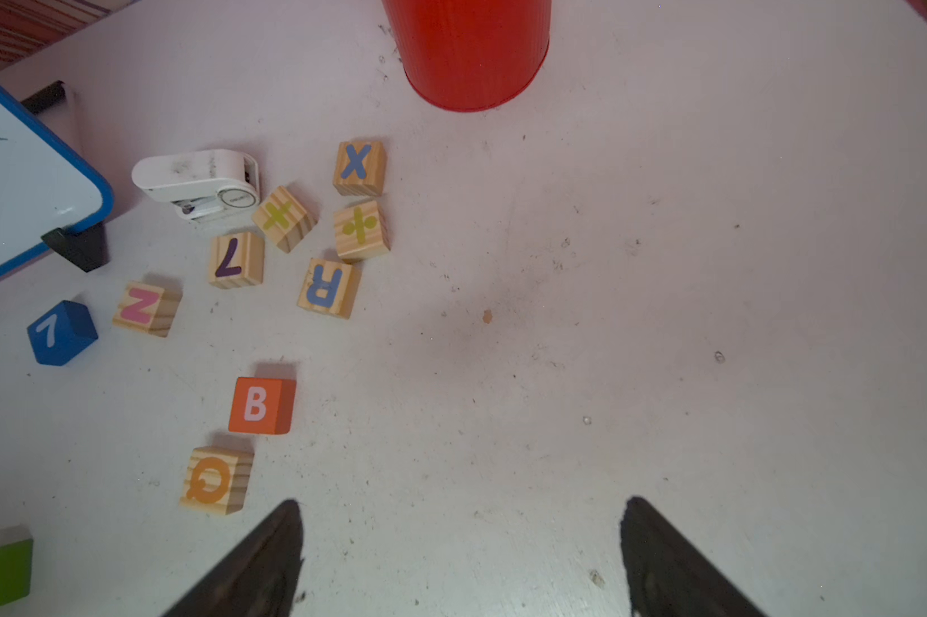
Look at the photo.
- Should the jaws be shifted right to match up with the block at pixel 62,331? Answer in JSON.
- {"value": false}
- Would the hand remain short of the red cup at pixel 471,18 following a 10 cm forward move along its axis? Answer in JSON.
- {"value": true}
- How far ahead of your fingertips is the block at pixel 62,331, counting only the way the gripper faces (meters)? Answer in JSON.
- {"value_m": 0.154}
